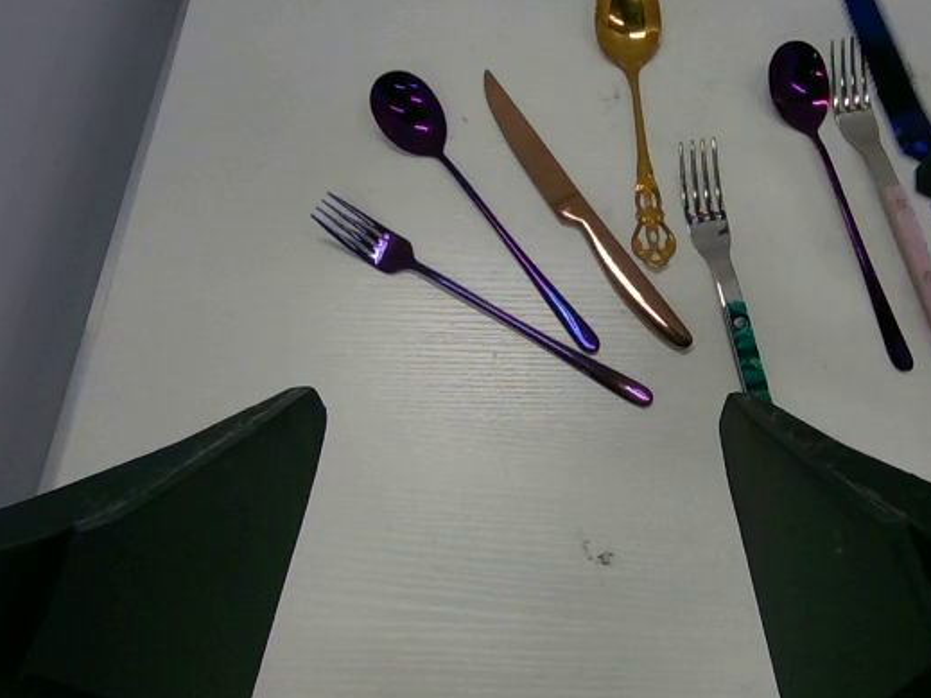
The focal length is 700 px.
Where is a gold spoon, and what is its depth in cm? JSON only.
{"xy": [628, 17], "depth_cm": 43.0}
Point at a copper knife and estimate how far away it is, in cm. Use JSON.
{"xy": [560, 192], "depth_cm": 41.1}
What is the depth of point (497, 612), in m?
0.340
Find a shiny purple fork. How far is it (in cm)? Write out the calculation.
Position in the image: (361, 234)
Edges: (318, 208), (632, 403)
Span in the image = √((632 − 318)² + (403 − 208)²) = 370 px
Actual span ≈ 21.4 cm
Depth = focal length × actual span ÷ span in the image = 700 × 21.4 ÷ 370 = 40.5 cm
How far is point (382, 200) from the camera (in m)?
0.414
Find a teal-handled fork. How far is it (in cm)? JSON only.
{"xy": [704, 205], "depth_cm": 40.9}
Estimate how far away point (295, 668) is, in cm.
33.3
